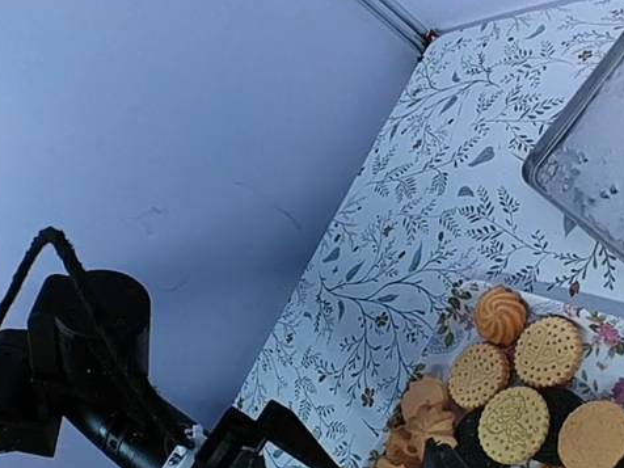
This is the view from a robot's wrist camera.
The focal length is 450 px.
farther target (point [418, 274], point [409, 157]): point [409, 157]
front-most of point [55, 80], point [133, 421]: point [133, 421]
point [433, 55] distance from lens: 58.0 centimetres
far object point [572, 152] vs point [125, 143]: point [125, 143]
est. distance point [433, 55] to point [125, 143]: 43.4 centimetres
